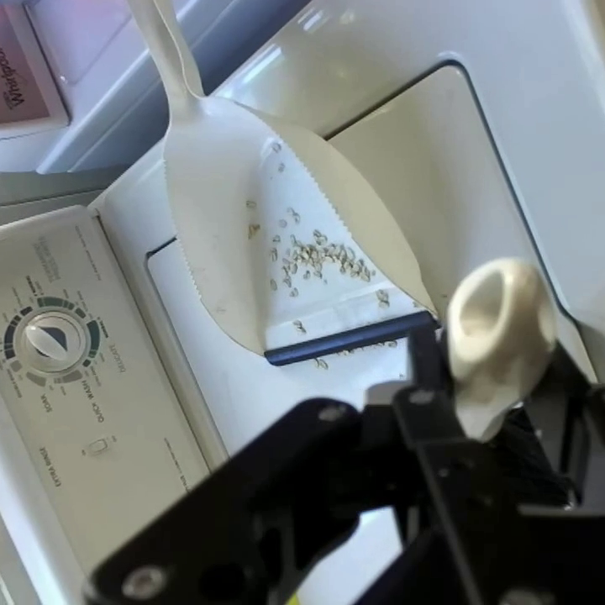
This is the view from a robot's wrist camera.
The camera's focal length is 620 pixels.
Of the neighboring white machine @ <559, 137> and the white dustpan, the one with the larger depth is the white dustpan.
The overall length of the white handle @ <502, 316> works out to 4.0cm.
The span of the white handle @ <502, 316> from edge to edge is 2.6cm.
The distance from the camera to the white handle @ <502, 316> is 14.7cm.
